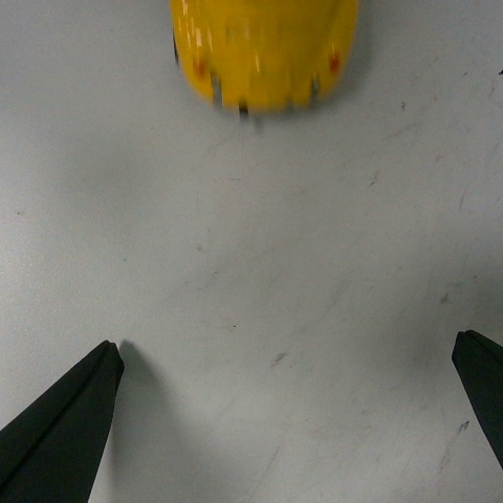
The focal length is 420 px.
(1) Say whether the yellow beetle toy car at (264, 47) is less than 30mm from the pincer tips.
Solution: no
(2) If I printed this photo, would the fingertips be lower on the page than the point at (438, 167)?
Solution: yes
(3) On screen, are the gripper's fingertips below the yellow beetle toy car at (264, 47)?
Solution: yes
